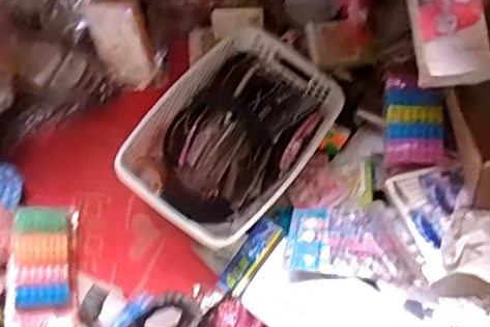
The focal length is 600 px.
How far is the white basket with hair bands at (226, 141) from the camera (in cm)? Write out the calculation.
Opposite edges: (297, 52), (162, 218)
True span ≈ 30.7 cm
Span in pixels = √((297 - 162)² + (218 - 52)²) = 214 px
Depth = focal length × true span / span in pixels = 600 × 30.7 / 214 = 86.1 cm
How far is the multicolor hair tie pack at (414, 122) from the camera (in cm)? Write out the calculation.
Opposite edges: (403, 76), (403, 168)
True span ≈ 11.9 cm
Span in pixels = 168 - 76 = 92 px
Depth = focal length × true span / span in pixels = 600 × 11.9 / 92 = 77.6 cm
